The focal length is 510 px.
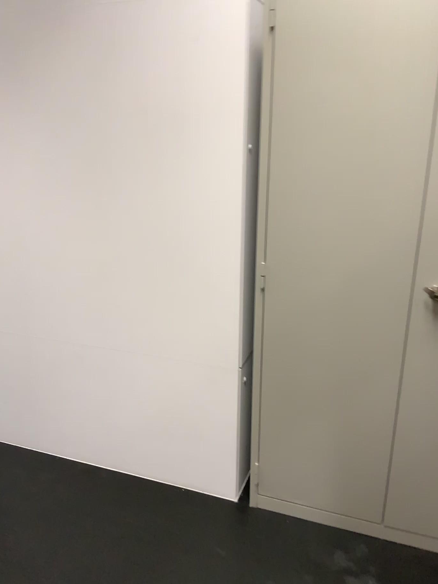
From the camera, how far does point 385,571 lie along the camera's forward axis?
172cm

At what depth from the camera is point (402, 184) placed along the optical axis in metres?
1.51

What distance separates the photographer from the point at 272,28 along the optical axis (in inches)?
59.3

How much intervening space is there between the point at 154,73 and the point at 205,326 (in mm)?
892

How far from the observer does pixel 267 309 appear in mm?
1775

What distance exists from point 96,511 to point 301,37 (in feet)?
5.96

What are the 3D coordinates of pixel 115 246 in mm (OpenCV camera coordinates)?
(-389, -170, 1922)

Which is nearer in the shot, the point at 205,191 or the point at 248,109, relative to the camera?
the point at 248,109

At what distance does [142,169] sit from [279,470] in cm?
123

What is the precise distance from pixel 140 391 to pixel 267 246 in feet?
2.72

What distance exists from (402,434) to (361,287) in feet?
1.75

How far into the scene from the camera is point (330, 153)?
1555 mm

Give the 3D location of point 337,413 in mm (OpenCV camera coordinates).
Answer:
(418, 427, 1799)

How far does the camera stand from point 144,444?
215 centimetres

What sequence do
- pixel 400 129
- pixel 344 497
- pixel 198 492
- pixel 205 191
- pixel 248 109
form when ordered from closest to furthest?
pixel 400 129
pixel 248 109
pixel 205 191
pixel 344 497
pixel 198 492

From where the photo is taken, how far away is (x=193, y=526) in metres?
1.92

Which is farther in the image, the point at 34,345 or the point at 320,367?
the point at 34,345

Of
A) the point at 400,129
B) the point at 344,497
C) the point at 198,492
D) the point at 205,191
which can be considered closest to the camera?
the point at 400,129

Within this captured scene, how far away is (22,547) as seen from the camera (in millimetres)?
1804

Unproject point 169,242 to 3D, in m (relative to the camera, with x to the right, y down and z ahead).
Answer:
(-0.18, -0.18, 1.84)

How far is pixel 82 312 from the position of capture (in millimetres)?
2063

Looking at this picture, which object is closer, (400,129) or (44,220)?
(400,129)

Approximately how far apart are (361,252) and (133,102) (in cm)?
91
